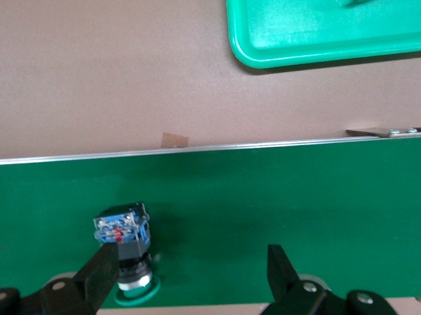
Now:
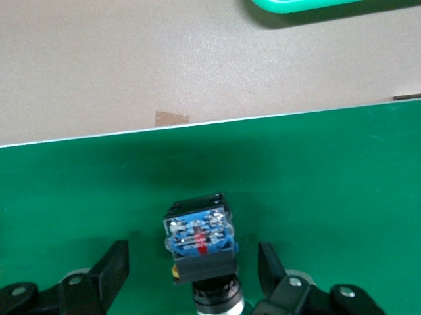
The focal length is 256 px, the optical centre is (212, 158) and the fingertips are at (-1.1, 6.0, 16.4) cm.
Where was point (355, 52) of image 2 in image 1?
[317, 95]
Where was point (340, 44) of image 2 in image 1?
[305, 88]
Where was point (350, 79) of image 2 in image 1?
[313, 115]
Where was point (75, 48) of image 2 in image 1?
[104, 83]
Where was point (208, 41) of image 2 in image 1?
[204, 81]
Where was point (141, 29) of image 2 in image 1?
[154, 71]
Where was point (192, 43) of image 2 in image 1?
[192, 83]
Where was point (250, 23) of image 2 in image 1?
[237, 70]
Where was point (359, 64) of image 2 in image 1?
[320, 104]
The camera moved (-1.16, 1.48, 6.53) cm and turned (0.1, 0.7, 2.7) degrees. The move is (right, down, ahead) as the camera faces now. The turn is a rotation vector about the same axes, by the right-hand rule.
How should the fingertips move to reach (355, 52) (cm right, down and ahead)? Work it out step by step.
In image 1: (317, 95)
Lens distortion: small
Corrected for the turn = (317, 95) rotated by (-0.1, -0.7, -2.7) degrees = (310, 91)
Parallax in x = 310 - 355 = -45 px
Pixels from centre = 310 - 212 = 98 px
Depth = (focal length · move right - pixels from centre · move ahead) / parallax = (256 · (-1.16) - 98 · 6.53) / (-45) = (-296.96 - 639.94) / (-45) = -936.9 / (-45) = 20.8 cm
Right of the camera ≈ 11.8 cm
Down from the camera ≈ -8.8 cm
From the fingertips = (right, down, depth) - fingertips = (11.8, -8.8, 20.8) - (-1.1, 6.0, 16.4) = (12.9, -14.8, 4.4) cm
Between the fingers? no
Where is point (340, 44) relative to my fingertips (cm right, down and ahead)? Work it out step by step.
In image 1: (305, 88)
Lens distortion: small
Corrected for the turn = (305, 88) rotated by (-0.1, -0.7, -2.7) degrees = (298, 85)
Parallax in x = 298 - 340 = -42 px
Pixels from centre = 298 - 212 = 86 px
Depth = (focal length · move right - pixels from centre · move ahead) / parallax = (256 · (-1.16) - 86 · 6.53) / (-42) = (-296.96 - 561.58) / (-42) = -858.54 / (-42) = 20.4 cm
Right of the camera ≈ 10.3 cm
Down from the camera ≈ -9.3 cm
From the fingertips = (right, down, depth) - fingertips = (10.3, -9.3, 20.4) - (-1.1, 6.0, 16.4) = (11.4, -15.3, 4.0) cm
Between the fingers? no
